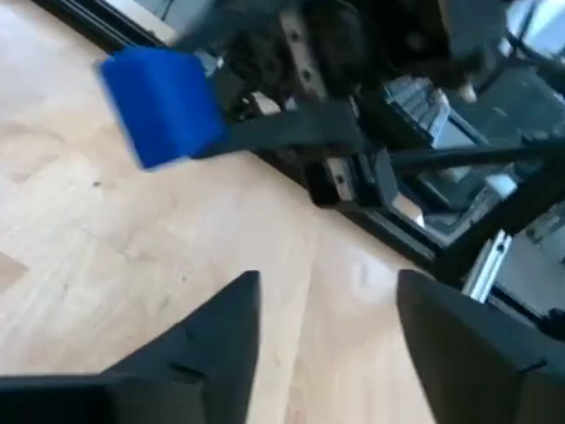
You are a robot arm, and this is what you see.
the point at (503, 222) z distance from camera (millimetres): 483
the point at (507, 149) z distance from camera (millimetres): 440
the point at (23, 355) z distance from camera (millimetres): 210
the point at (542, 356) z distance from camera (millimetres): 60
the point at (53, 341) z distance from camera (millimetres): 223
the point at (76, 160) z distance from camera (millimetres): 322
